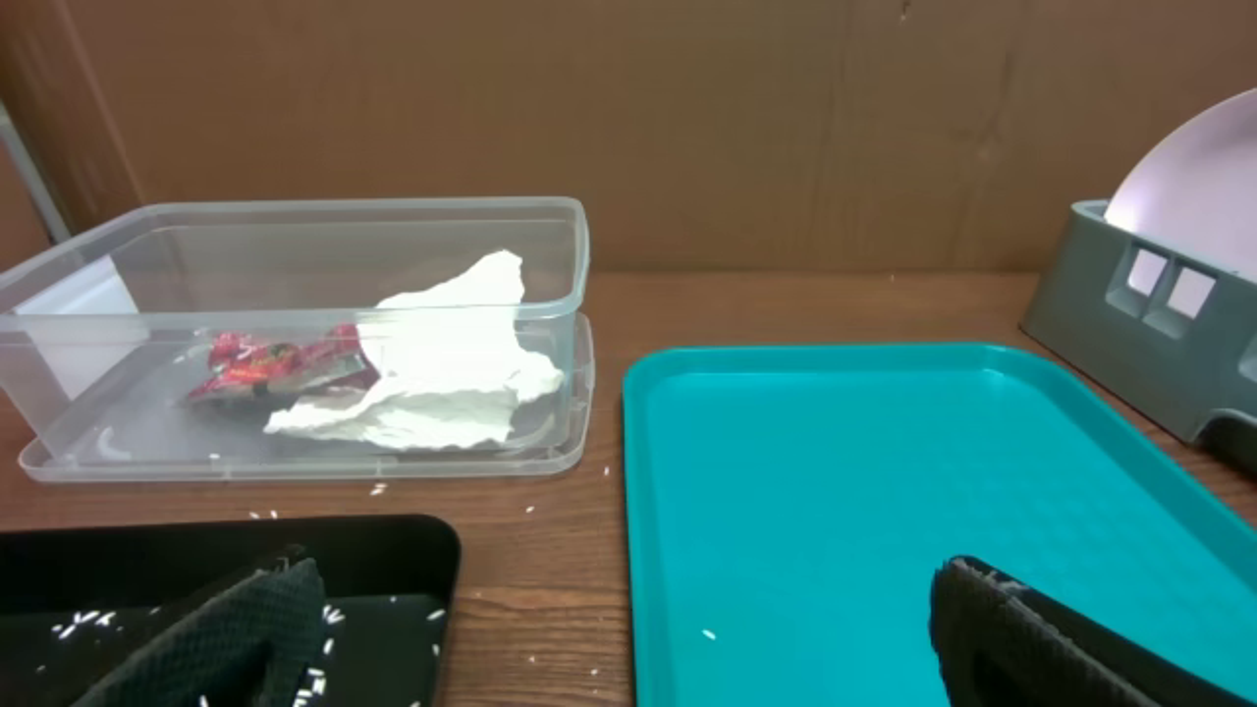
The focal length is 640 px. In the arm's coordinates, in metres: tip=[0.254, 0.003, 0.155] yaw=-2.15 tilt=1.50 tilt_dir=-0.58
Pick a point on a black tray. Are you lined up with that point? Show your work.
Black tray: pixel (120, 570)
Where the gripper would land if lowered vertically: below the picture
Offset right in the picture ≈ -0.218 m
Offset up in the picture ≈ 0.124 m
Picture right, in the arm's axes = (cos(yaw), sin(yaw)) = (cos(-2.15), sin(-2.15)) = (-0.547, -0.837)
Picture up, in the arm's axes = (-sin(yaw), cos(yaw)) = (0.837, -0.547)
Move = offset right × picture right + offset up × picture up = -0.218 × (-0.547, -0.837) + 0.124 × (0.837, -0.547) = (0.223, 0.115) m
Goal = tip + move = (0.254, 0.003) + (0.223, 0.115) = (0.477, 0.118) m
Length of the move = √(0.223² + 0.115²) = 0.251 m
Lined up (within 0.02 m)? 0.251 ≥ 0.02, so no
